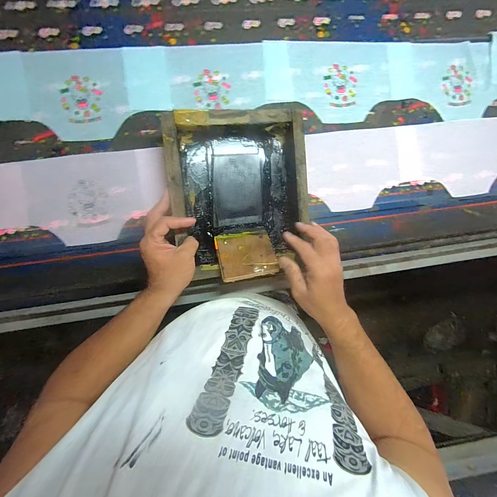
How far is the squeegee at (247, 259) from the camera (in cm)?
43.5
